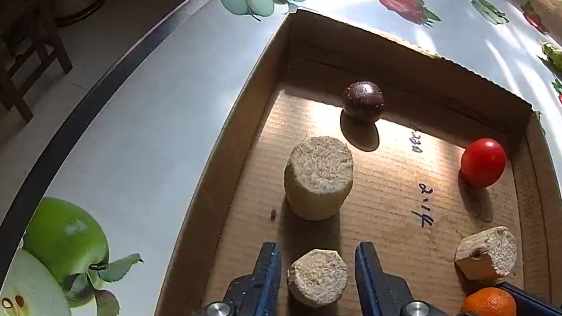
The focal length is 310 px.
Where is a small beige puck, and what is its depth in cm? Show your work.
Location: (318, 277)
Opposite edges: (303, 255), (333, 303)
Apparent size = √((333 - 303)² + (303 - 255)²) = 57 px
True size ≈ 2.3 cm
Distance from the camera = focal length · true size / apparent size = 310 · 2.3 / 57 = 12.5 cm
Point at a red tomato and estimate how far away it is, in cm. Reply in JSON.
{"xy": [483, 162], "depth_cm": 16.7}
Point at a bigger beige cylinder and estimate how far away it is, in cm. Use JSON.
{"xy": [318, 177], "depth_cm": 12.9}
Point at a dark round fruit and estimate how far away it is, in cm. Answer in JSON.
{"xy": [363, 101], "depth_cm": 17.3}
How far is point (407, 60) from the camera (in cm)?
19.1
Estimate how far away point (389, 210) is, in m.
0.163
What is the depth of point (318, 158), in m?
0.134
